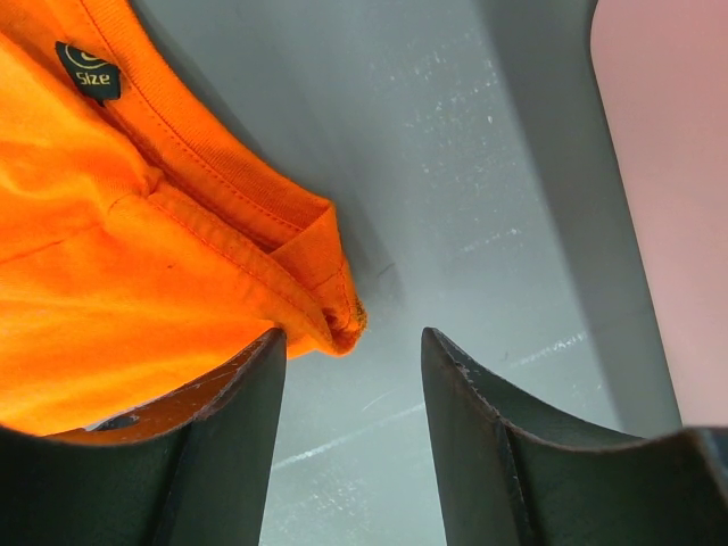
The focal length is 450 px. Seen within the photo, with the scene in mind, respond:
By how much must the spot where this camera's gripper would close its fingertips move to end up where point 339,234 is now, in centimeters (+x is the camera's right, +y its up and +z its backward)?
(-0.5, 3.5, -0.8)

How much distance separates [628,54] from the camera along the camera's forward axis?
0.367 feet

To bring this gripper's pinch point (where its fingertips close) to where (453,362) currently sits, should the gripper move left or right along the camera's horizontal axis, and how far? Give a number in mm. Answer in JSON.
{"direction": "right", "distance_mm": 26}

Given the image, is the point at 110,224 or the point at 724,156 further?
the point at 110,224

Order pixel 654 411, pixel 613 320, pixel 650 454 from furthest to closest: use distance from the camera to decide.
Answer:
pixel 654 411, pixel 613 320, pixel 650 454

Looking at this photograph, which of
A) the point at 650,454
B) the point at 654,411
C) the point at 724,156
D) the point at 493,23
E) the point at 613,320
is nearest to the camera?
the point at 650,454

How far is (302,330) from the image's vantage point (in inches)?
5.91

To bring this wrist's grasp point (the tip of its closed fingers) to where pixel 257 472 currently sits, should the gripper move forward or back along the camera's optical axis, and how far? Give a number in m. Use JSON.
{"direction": "back", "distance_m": 0.042}

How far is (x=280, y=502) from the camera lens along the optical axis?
217 mm

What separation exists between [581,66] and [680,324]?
0.315 ft

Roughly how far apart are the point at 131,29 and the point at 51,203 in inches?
2.19

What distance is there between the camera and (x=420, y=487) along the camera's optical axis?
217 mm

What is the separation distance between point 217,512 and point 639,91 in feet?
0.445

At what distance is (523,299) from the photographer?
17.2 centimetres

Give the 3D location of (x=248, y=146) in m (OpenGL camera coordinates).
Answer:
(-0.037, 0.042, -0.142)

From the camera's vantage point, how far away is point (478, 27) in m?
0.130

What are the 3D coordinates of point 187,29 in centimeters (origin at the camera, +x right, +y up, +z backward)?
(-5.1, 7.1, -12.7)

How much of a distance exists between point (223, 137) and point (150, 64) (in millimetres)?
27

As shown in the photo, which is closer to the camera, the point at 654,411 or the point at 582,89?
the point at 582,89

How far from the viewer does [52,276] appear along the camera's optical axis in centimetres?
13.8

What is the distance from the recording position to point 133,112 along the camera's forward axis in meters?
0.129

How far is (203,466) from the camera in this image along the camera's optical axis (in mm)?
70

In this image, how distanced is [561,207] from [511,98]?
4.3cm

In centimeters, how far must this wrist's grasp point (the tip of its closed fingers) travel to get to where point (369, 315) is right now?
2.4

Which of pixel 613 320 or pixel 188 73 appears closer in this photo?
pixel 188 73

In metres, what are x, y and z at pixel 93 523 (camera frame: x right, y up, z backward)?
(-0.029, -0.027, -0.048)

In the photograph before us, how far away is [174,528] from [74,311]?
11.3 cm
